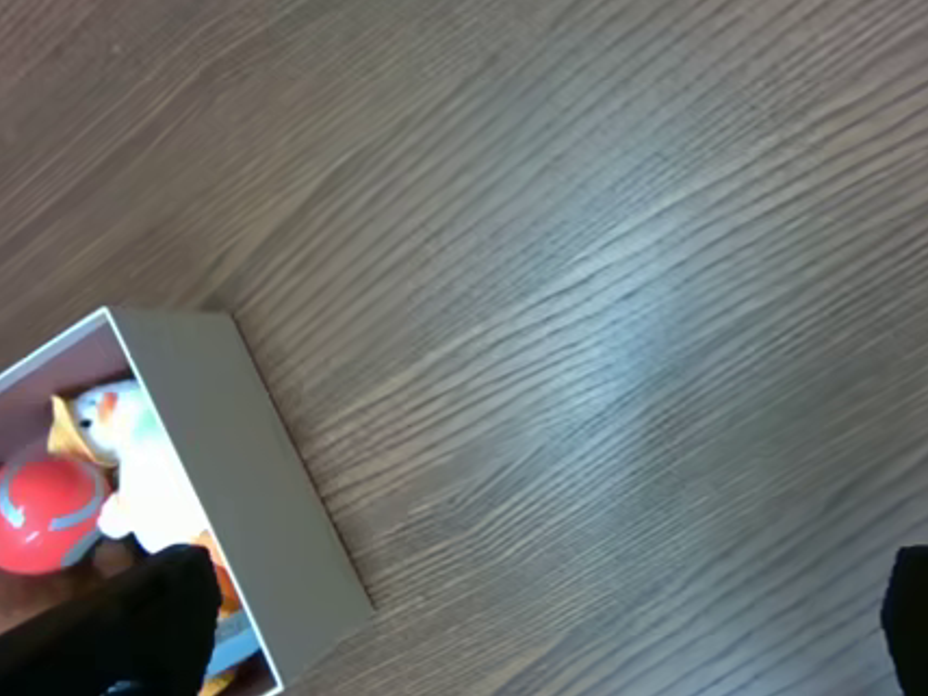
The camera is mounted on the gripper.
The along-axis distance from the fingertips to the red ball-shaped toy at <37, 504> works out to 7.7in.
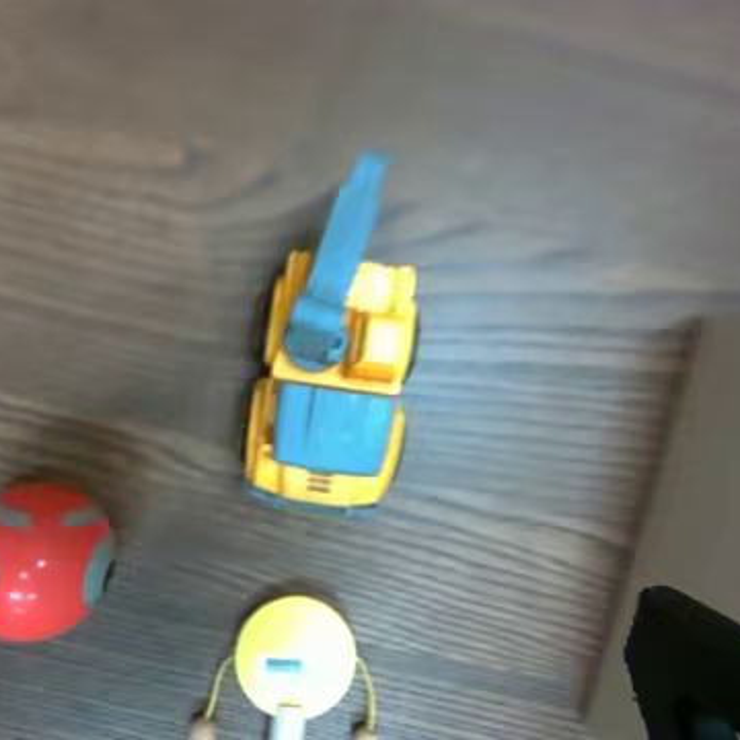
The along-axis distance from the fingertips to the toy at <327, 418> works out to 4.8in.
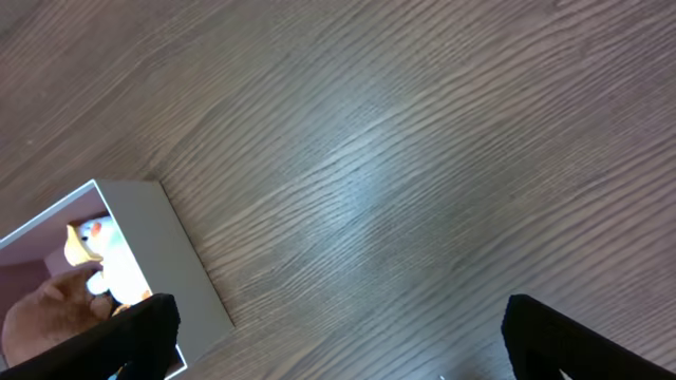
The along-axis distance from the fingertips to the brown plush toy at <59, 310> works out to 7.3in.
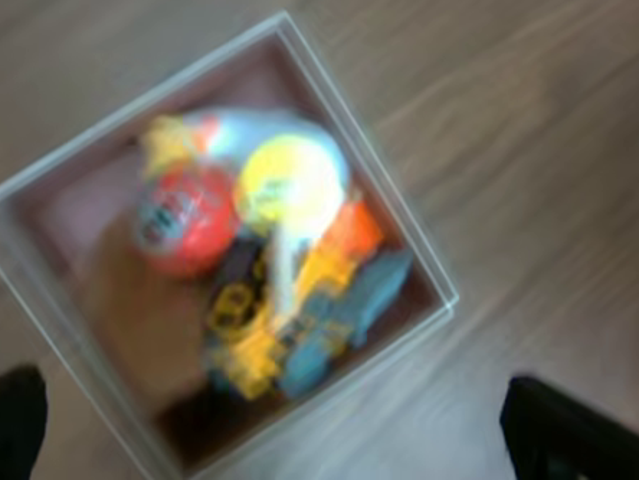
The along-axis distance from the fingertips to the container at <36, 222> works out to 8.6in.
